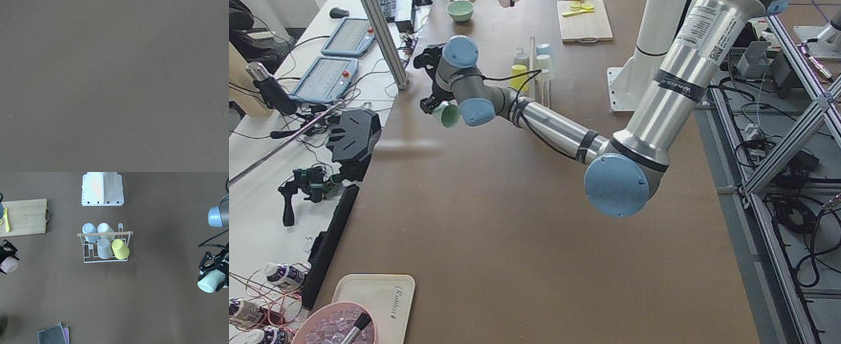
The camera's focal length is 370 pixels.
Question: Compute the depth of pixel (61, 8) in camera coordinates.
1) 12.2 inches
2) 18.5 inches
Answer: 1) 12.2 inches

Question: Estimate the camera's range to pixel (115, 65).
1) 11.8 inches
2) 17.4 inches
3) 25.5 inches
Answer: 1) 11.8 inches

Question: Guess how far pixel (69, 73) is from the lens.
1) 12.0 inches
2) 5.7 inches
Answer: 1) 12.0 inches

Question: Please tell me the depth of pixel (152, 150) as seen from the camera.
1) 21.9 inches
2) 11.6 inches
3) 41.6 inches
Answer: 2) 11.6 inches

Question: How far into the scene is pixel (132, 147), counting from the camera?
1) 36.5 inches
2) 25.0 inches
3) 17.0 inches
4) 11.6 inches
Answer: 4) 11.6 inches

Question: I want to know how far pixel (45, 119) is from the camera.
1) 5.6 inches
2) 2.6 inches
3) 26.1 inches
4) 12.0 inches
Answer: 4) 12.0 inches

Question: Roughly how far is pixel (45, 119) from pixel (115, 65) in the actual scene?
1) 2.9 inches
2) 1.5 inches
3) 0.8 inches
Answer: 1) 2.9 inches

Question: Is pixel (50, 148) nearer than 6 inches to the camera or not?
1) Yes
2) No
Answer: 2) No

